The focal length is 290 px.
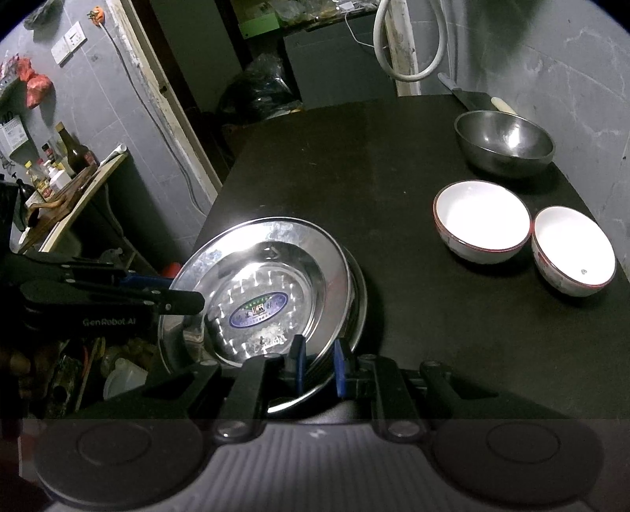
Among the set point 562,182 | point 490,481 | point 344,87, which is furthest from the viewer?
point 344,87

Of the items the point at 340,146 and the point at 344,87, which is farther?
the point at 344,87

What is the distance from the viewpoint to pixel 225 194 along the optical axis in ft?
1.307

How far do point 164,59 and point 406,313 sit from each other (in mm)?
1025

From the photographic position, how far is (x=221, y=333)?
0.210 meters

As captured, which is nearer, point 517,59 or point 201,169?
point 517,59

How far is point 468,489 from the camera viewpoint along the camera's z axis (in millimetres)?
34

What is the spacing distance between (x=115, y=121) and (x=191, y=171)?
0.363 m

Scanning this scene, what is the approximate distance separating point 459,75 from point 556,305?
2.116 feet

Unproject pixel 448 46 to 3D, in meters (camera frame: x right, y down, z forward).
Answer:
(0.319, -0.560, 0.512)

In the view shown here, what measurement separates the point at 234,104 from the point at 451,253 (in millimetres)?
1723

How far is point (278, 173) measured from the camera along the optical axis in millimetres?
396

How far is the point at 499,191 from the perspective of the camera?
0.226 meters

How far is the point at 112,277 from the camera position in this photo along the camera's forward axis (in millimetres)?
204

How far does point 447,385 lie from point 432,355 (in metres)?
0.133

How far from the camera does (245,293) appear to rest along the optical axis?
0.735 feet

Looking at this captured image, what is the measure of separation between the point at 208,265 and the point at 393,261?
0.159 metres

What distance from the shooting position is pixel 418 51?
0.574m

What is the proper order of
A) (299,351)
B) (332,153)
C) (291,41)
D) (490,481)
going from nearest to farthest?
(490,481)
(299,351)
(332,153)
(291,41)

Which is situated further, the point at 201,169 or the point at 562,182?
the point at 201,169

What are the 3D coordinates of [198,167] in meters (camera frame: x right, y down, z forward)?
(-0.430, -0.372, 0.930)

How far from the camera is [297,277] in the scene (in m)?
0.215

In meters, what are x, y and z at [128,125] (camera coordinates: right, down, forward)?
(-0.660, -0.505, 0.754)
